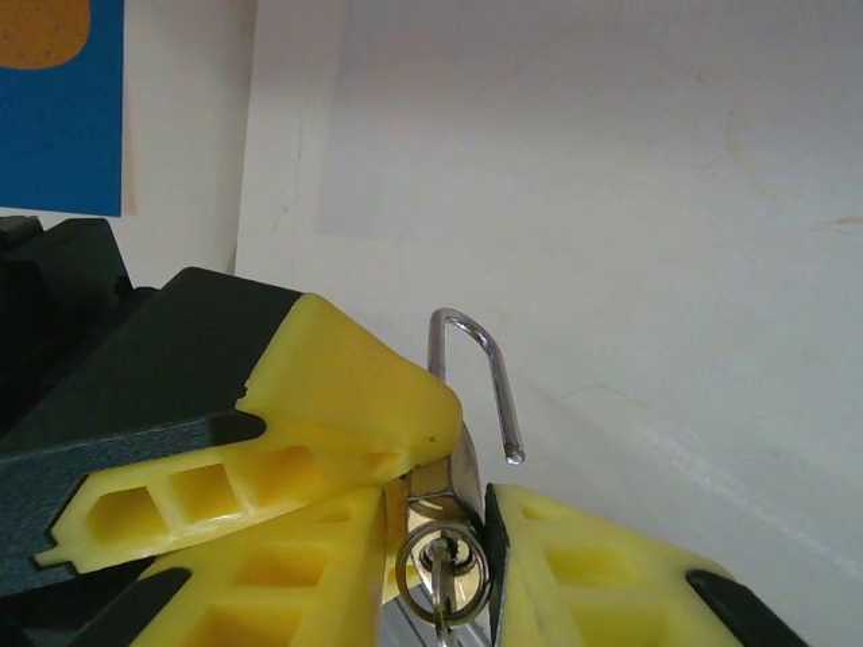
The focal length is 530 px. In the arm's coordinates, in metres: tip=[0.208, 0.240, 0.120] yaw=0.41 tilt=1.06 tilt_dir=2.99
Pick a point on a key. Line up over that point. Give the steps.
Key: at (442, 600)
Spot straight below the gripper: (746, 444)
Error right in the image ≈ 0.010 m, after correcting for the viewing angle (in raw pixels, the point is left of the landing spot)
Error up in the image ≈ -0.010 m
Image right, in the arm's axes = (cos(yaw), sin(yaw)) = (cos(0.41), sin(0.41)) = (0.917, 0.399)
Image up, in the arm's axes = (-sin(yaw), cos(yaw)) = (-0.399, 0.917)
Move = error right · image right + error up · image up = 0.010 · (0.917, 0.399) + (-0.010) · (-0.399, 0.917) = (0.013, -0.005) m
Target = tip + move = (0.208, 0.240) + (0.013, -0.005) = (0.221, 0.235) m
Length of the move = √(0.013² + (-0.005)²) = 0.014 m
Lined up before the move (within 0.02 m)? 0.014 < 0.02, so yes
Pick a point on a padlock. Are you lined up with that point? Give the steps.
Padlock: at (455, 475)
Spot straight below the gripper: (746, 444)
Error right in the image ≈ 0.009 m, after correcting for the viewing angle (in raw pixels, the point is left of the landing spot)
Error up in the image ≈ 0.009 m, after correcting for the viewing angle (in raw pixels, the point is below the landing spot)
Image right, in the arm's axes = (cos(yaw), sin(yaw)) = (cos(0.41), sin(0.41)) = (0.917, 0.399)
Image up, in the arm's axes = (-sin(yaw), cos(yaw)) = (-0.399, 0.917)
Move = error right · image right + error up · image up = 0.009 · (0.917, 0.399) + 0.009 · (-0.399, 0.917) = (0.005, 0.012) m
Target = tip + move = (0.208, 0.240) + (0.005, 0.012) = (0.213, 0.252) m
Length of the move = √(0.005² + 0.012²) = 0.013 m
Lined up (within 0.02 m)? 0.013 < 0.02, so yes
